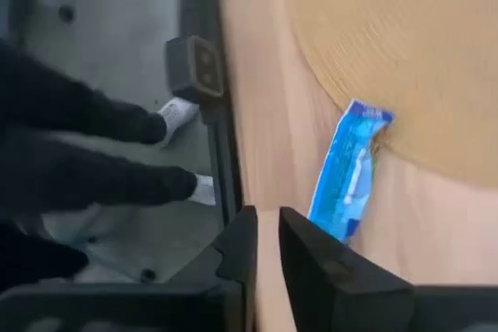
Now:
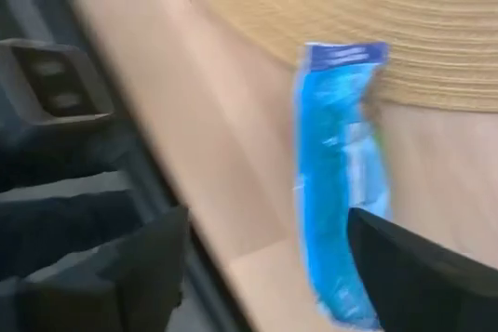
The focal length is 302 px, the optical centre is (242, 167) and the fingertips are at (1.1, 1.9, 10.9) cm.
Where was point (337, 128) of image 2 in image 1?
[354, 147]
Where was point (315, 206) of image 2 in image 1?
[326, 185]
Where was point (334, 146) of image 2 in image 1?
[349, 156]
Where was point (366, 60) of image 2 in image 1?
[381, 119]
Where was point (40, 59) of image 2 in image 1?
[202, 52]
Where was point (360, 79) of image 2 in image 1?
[375, 127]
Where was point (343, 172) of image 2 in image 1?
[349, 173]
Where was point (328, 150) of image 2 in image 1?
[345, 157]
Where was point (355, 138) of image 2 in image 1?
[362, 156]
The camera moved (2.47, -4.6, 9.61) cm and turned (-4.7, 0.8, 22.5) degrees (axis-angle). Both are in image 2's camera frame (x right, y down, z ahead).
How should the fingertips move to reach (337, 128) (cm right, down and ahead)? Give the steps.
In image 1: (354, 147)
Lens distortion: small
Corrected for the turn = (354, 147) rotated by (4.7, -0.8, -22.5) degrees = (330, 82)
Disparity in y = 82 - 128 = -46 px
Pixels from centre = 82 - 167 = -85 px
Depth = (focal length × move down - pixels from centre × move ahead) / disparity = (302 × (-4.6) - (-85) × 9.61) / (-46) = (-1389.2 - (-816.85)) / (-46) = -572.35 / (-46) = 12.4 cm
Right of the camera = (x - centre x) × depth / focal length = (337 - 242) × 12.4 / 302 = 3.9 cm
Down from the camera = (y - centre y) × depth / focal length = (128 - 167) × 12.4 / 302 = -1.6 cm
From the fingertips = (right, down, depth) - fingertips = (3.9, -1.6, 12.4) - (1.1, 1.9, 10.9) = (2.8, -3.5, 1.5) cm
Would closing now pinch that exact spot? no
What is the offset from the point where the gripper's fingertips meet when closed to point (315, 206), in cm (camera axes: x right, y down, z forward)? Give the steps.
In image 1: (326, 185)
Lens distortion: small
Corrected for the turn = (326, 185) rotated by (4.7, -0.8, -22.5) degrees = (318, 128)
Disparity in y = 128 - 206 = -78 px
Pixels from centre = 128 - 167 = -39 px
Depth = (focal length × move down - pixels from centre × move ahead) / disparity = (302 × (-4.6) - (-39) × 9.61) / (-78) = (-1389.2 - (-374.79)) / (-78) = -1014.41 / (-78) = 13.0 cm
Right of the camera = (x - centre x) × depth / focal length = (315 - 242) × 13.0 / 302 = 3.1 cm
Down from the camera = (y - centre y) × depth / focal length = (206 - 167) × 13.0 / 302 = 1.7 cm
From the fingertips = (right, down, depth) - fingertips = (3.1, 1.7, 13.0) - (1.1, 1.9, 10.9) = (2.0, -0.2, 2.1) cm
Would closing now pinch that exact spot? no
